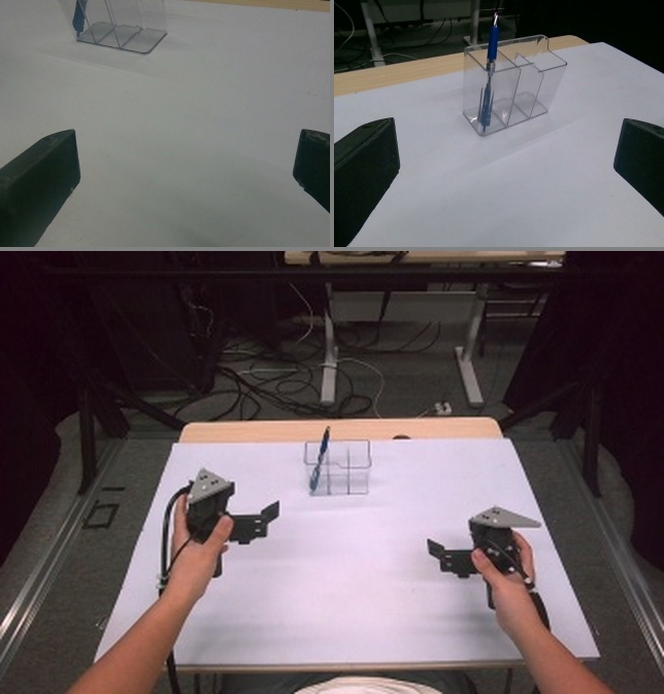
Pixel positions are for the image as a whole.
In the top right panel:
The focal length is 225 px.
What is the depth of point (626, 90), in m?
0.437
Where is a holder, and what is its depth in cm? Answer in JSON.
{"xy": [510, 86], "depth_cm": 26.7}
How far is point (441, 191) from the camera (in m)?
0.241
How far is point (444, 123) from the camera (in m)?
0.315
